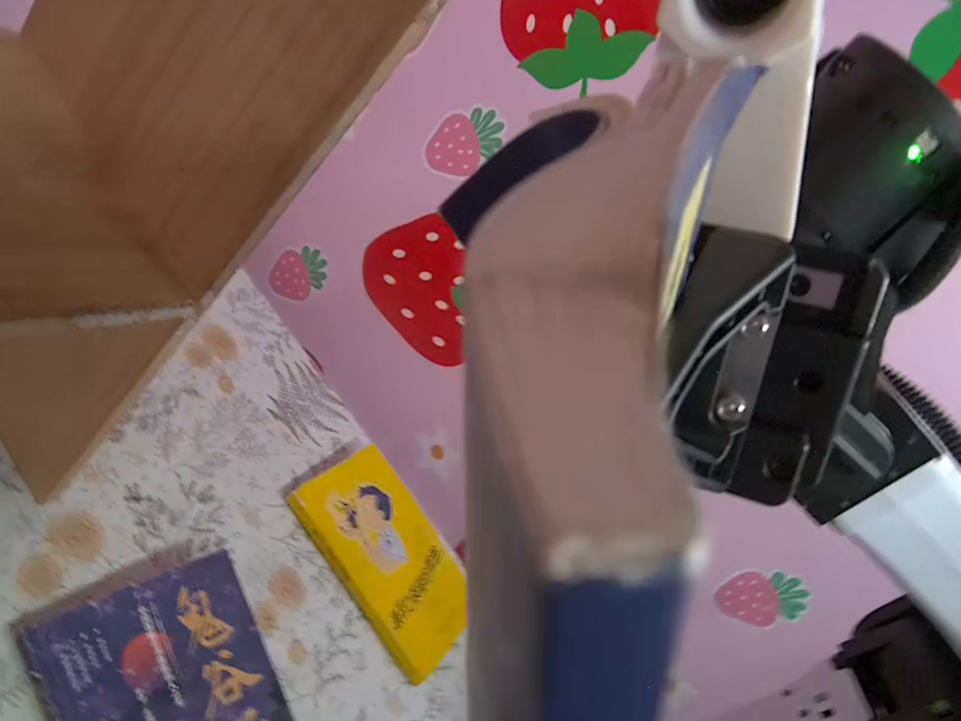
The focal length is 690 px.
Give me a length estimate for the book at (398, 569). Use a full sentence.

The estimated length of the book at (398, 569) is 213 mm.

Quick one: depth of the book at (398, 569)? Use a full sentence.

The book at (398, 569) appears at a camera distance of 704 mm.

